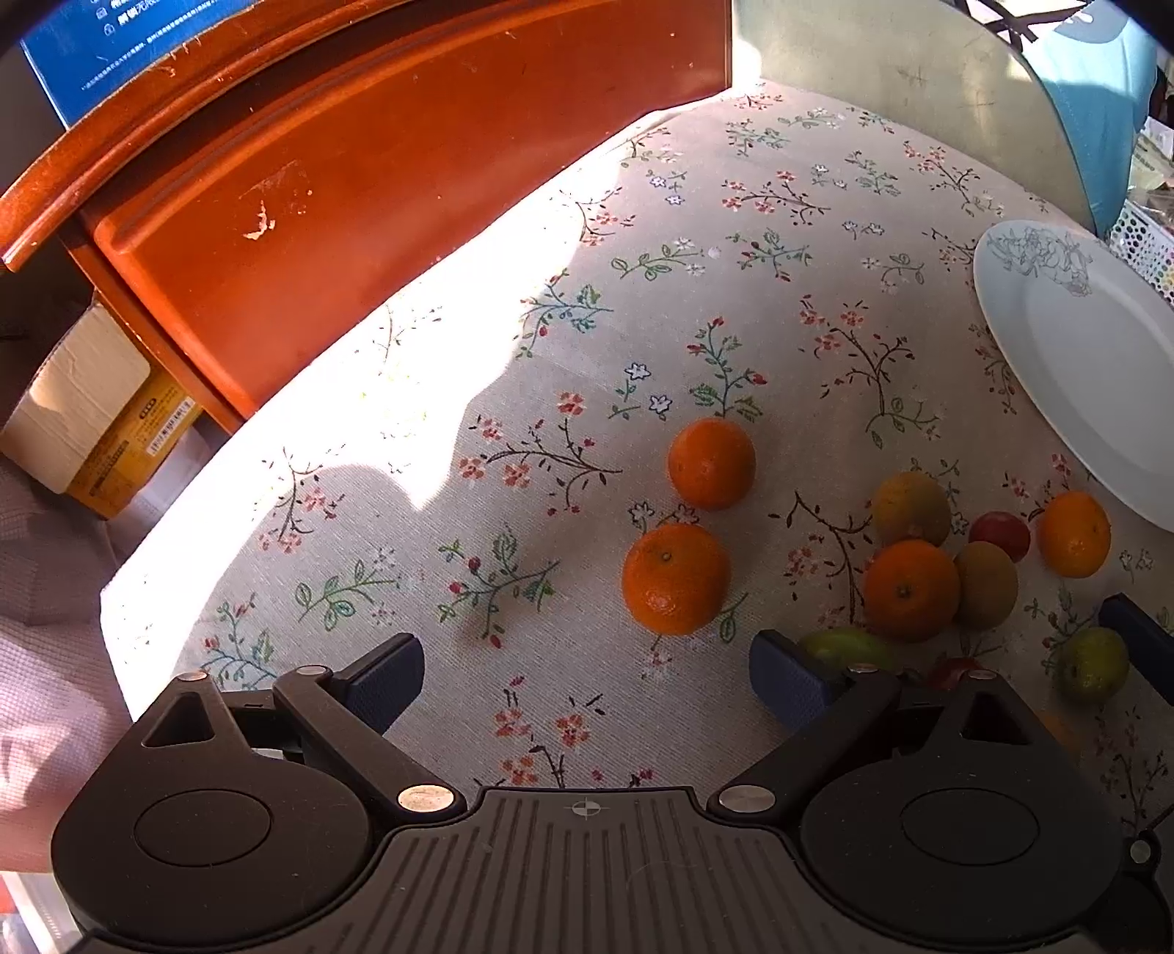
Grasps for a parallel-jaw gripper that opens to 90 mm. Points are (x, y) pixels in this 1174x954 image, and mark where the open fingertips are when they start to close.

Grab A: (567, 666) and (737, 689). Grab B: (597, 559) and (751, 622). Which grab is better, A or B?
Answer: B

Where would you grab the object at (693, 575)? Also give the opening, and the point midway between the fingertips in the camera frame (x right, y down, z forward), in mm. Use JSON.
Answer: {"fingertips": [[591, 580], [759, 595]], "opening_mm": 53, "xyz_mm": [27, 25, 167]}

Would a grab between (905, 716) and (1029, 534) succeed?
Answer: No

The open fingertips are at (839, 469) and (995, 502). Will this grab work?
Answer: No

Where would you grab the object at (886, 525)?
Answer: [[839, 680], [977, 502]]

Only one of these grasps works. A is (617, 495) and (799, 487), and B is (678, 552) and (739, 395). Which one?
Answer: A

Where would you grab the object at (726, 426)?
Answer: [[635, 466], [781, 489]]

